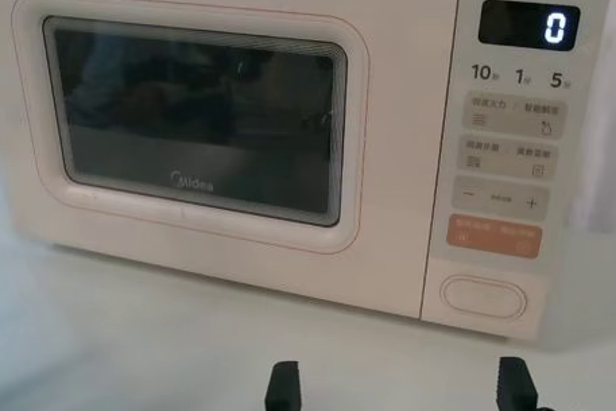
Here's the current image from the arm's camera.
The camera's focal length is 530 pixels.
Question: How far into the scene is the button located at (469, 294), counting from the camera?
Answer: It's roughly 359 millimetres from the lens.

